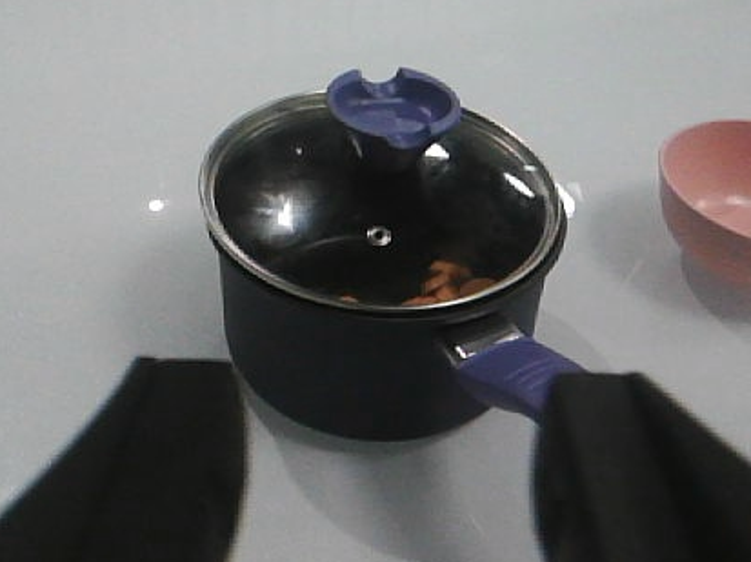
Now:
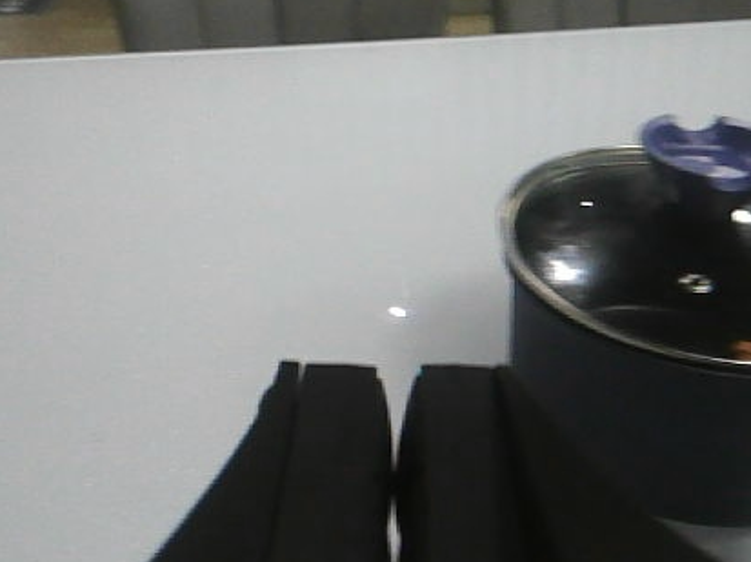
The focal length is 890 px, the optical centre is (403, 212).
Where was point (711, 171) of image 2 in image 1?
[391, 127]
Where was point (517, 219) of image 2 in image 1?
[216, 186]
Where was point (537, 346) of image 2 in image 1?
[244, 303]
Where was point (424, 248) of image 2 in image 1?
[145, 192]
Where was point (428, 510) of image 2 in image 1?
on the gripper
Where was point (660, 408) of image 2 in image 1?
[354, 351]
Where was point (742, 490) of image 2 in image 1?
[430, 406]
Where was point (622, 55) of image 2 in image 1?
out of view
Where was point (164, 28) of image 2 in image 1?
out of view
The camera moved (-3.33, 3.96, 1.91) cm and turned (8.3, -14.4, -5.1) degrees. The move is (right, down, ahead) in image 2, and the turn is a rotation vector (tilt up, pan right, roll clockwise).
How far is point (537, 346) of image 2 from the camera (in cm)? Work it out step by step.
Match in image 1: (244, 303)
Lens distortion: small
Without the rotation = (244, 303) rotated by (-8.3, 14.4, 5.1) degrees = (455, 430)
Parallax in y = 430 - 346 = 84 px
Pixels from centre = 430 - 212 = 218 px
Depth = (focal length * move down - pixels from centre * move ahead) / parallax = (890 * 3.96 - 218 * 1.91) / 84 = (3524.4 - 416.38) / 84 = 3108.02 / 84 = 37.0 cm
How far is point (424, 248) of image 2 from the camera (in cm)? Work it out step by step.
Match in image 1: (145, 192)
Lens distortion: small
Without the rotation = (145, 192) rotated by (-8.3, 14.4, 5.1) degrees = (372, 308)
Parallax in y = 308 - 248 = 60 px
Pixels from centre = 308 - 212 = 96 px
Depth = (focal length * move down - pixels from centre * move ahead) / parallax = (890 * 3.96 - 96 * 1.91) / 60 = (3524.4 - 183.36) / 60 = 3341.04 / 60 = 55.7 cm
